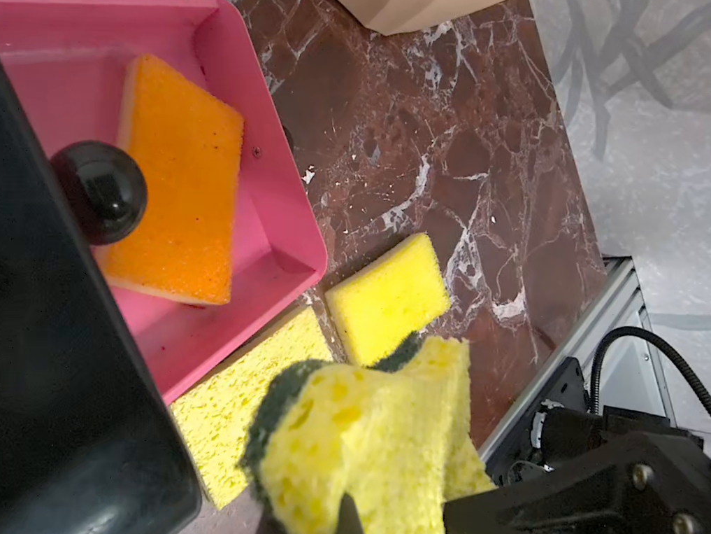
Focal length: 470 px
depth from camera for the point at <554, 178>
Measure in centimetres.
61.6
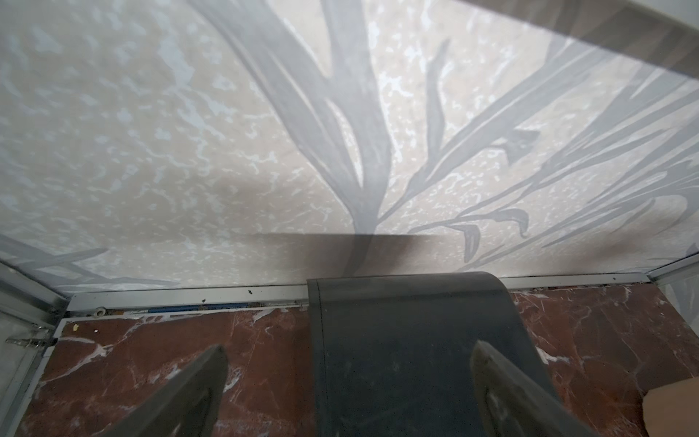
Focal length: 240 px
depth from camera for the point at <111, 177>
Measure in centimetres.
19.2
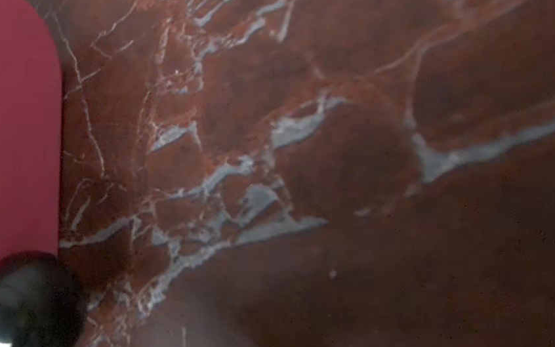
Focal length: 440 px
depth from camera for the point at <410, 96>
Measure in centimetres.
10.6
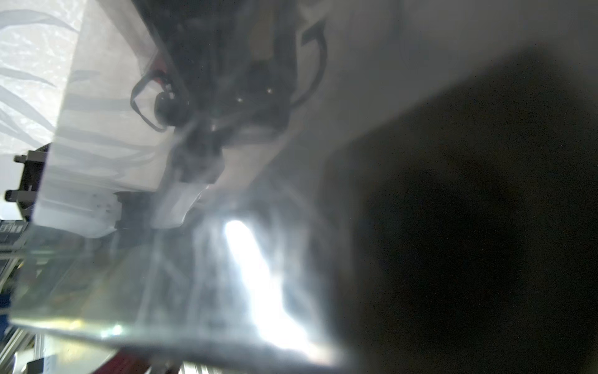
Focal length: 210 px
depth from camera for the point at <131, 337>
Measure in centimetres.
23.9
